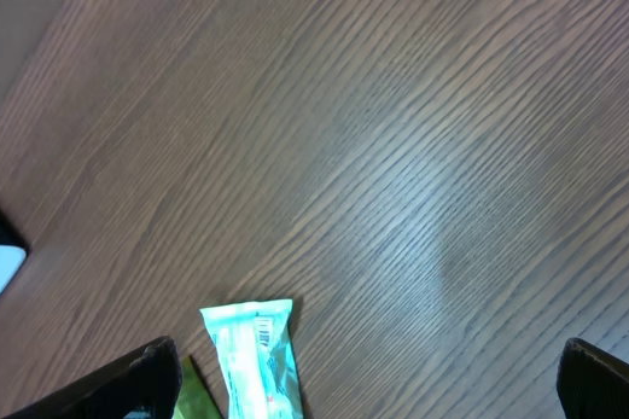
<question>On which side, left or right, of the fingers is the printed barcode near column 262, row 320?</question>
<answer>Left.</answer>
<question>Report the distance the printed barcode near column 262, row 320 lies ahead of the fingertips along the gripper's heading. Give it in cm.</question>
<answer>19.1 centimetres.</answer>
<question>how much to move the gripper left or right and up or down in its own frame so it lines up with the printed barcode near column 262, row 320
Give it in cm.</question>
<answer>Left: 9.0 centimetres; down: 14.7 centimetres.</answer>
